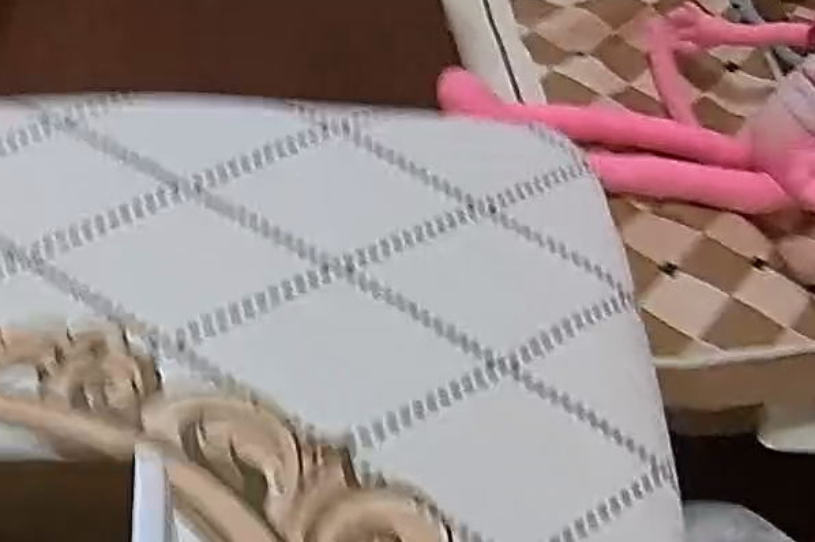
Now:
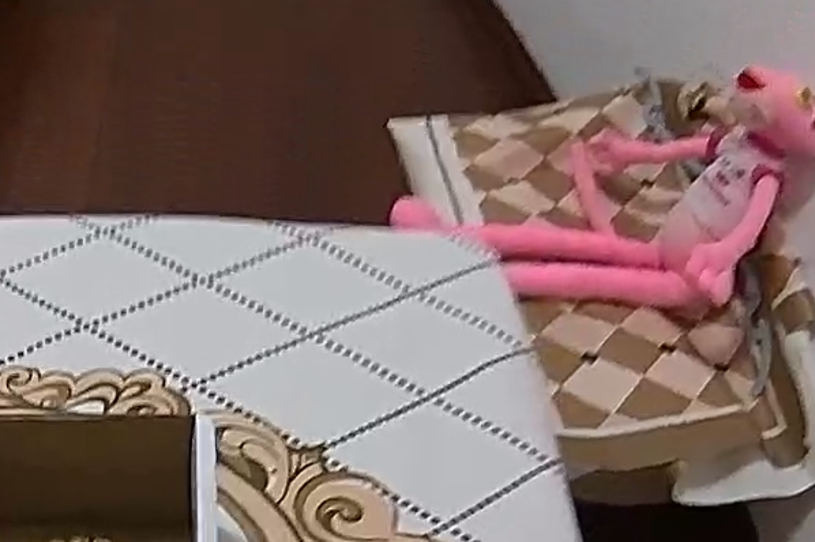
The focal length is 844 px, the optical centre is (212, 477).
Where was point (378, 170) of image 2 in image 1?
[420, 38]
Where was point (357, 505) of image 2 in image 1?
[396, 537]
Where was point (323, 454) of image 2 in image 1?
[349, 455]
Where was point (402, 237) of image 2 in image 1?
[456, 126]
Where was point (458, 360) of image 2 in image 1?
[538, 309]
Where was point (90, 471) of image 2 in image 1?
[3, 508]
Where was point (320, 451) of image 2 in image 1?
[345, 451]
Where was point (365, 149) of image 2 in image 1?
[406, 13]
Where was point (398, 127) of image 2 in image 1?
out of view
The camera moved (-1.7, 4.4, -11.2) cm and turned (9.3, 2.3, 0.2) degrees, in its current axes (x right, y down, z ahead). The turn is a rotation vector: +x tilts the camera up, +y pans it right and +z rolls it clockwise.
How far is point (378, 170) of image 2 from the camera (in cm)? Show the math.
Same point in image 1: (420, 38)
Lens distortion: too large to triangulate
Depth ≈ 121.4 cm
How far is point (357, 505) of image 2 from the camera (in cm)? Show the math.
Same point in image 1: (396, 537)
Lens distortion: small
Corrected for the turn = (396, 537) rotated by (-9.3, -2.3, -0.2) degrees = (365, 676)
Parallax in y = 676 − 505 = 171 px
Pixels from centre = 676 − 477 = 199 px
Depth = (focal length × move down − pixels from centre × move ahead) / parallax = (844 × 4.4 − 199 × (-11.2)) / 171 = (3713.6 − (-2228.8)) / 171 = 5942.4 / 171 = 34.8 cm
